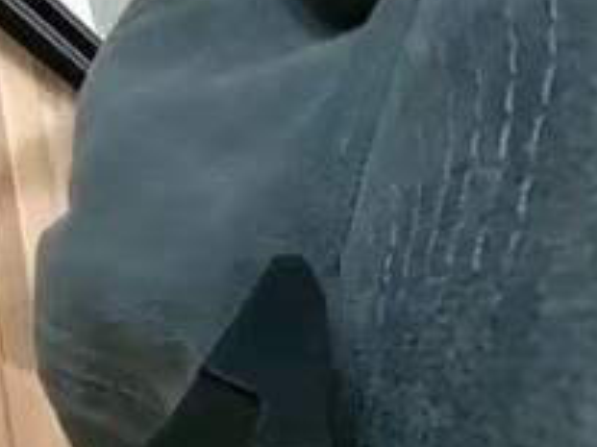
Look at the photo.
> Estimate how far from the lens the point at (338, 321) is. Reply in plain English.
Approximately 9.1 cm.
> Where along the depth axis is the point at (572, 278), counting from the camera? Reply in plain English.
About 6.7 cm from the camera.
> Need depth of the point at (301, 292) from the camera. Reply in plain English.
That's 9.6 cm.
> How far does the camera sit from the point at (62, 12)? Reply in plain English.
Estimated at 82.0 cm.
